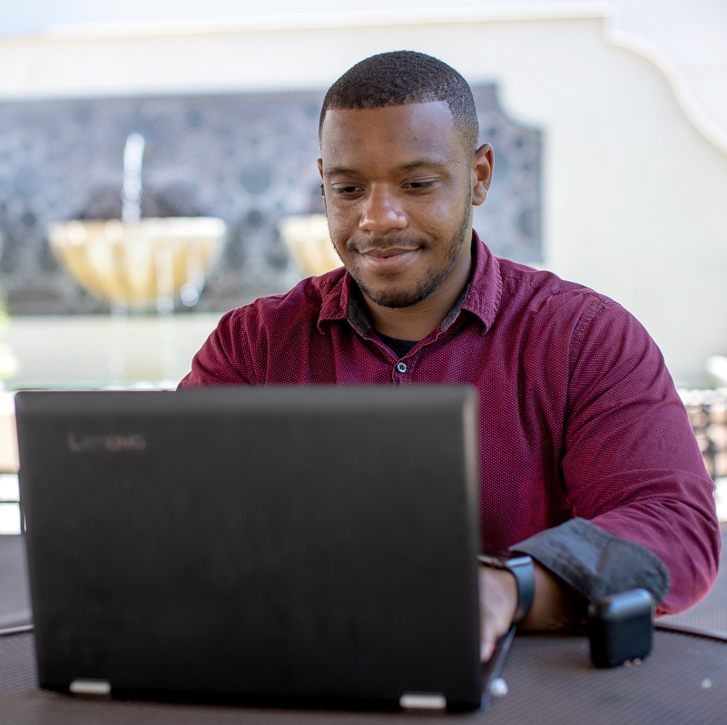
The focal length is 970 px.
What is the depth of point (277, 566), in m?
0.732
